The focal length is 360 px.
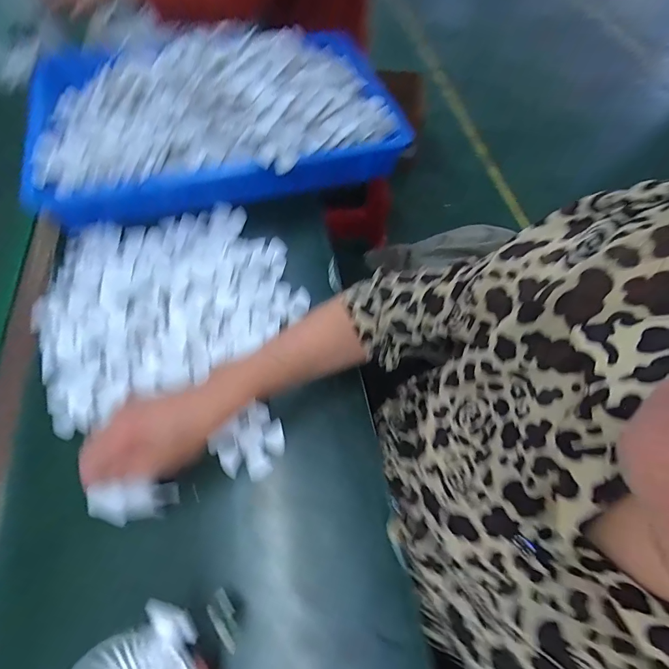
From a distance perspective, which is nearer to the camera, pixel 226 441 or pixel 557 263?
pixel 557 263

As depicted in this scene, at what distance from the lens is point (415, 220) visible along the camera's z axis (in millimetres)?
1645

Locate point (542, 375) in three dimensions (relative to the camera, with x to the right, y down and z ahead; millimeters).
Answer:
(138, 27, 242)

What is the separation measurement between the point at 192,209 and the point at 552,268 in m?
0.506

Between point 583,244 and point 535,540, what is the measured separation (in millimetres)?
191

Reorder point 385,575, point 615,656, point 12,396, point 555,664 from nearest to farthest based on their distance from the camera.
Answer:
point 615,656 < point 555,664 < point 385,575 < point 12,396

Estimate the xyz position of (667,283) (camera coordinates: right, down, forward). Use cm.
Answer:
(17.4, -2.7, 19.0)

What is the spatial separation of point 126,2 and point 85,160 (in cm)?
59.0

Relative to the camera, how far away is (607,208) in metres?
0.227

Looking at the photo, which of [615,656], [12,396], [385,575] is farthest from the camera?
[12,396]

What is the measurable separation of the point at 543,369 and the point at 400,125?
50.1 cm

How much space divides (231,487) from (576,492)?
1.055 feet

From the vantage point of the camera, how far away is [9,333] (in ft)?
1.470

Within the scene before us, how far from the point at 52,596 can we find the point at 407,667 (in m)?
0.341

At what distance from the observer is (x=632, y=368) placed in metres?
0.186

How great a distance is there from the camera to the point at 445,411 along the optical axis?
11.88 inches

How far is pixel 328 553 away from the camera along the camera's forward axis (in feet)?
1.231

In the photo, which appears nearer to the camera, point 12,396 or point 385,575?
point 385,575

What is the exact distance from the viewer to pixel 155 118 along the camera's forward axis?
557mm

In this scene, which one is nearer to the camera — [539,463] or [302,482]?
[539,463]

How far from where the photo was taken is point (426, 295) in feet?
1.133

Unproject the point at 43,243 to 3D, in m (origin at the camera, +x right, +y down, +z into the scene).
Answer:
(-0.415, -0.130, 0.519)

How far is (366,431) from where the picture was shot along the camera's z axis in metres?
0.430
